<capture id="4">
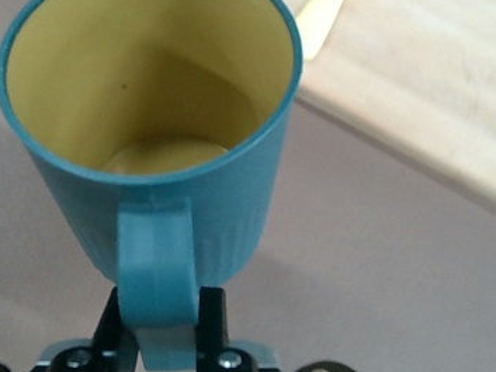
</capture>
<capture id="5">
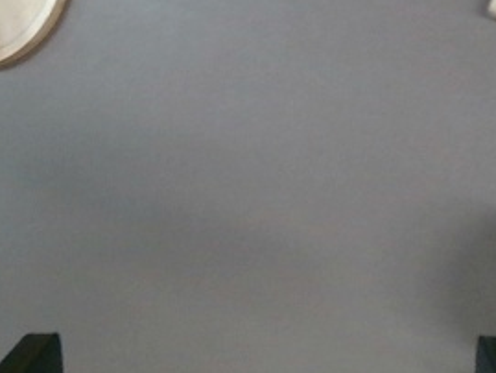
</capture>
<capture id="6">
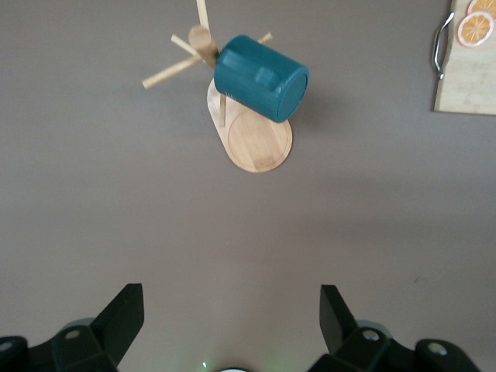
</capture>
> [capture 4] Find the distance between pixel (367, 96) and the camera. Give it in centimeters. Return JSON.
{"result_cm": 34.9}
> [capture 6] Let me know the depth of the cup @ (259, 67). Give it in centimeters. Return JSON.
{"result_cm": 34.1}
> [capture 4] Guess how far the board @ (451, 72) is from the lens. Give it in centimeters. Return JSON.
{"result_cm": 37.2}
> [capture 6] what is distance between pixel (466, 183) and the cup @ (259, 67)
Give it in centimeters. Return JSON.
{"result_cm": 51.5}
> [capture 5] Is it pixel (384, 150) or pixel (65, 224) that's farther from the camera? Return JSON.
{"result": "pixel (65, 224)"}
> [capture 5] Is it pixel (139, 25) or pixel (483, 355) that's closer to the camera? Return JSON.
{"result": "pixel (483, 355)"}
